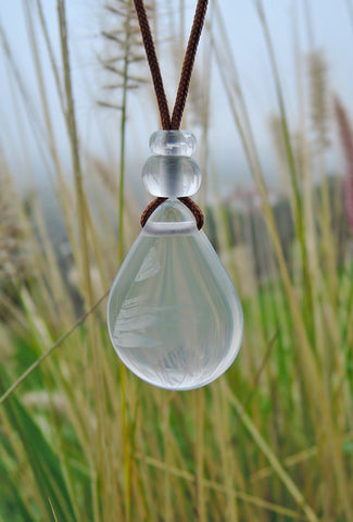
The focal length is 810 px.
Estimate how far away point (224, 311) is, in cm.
11.9
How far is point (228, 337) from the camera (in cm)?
11.9
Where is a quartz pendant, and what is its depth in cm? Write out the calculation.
Location: (175, 299)
Edges: (168, 132), (179, 388)
Span in pixels = √((179 - 168)² + (388 - 132)²) = 256 px
Real span ≈ 3.7 cm
Distance = focal length × real span / span in pixels = 810 × 3.7 / 256 = 11.7 cm
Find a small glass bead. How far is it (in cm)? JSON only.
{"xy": [172, 176], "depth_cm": 11.8}
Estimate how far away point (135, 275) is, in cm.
11.9
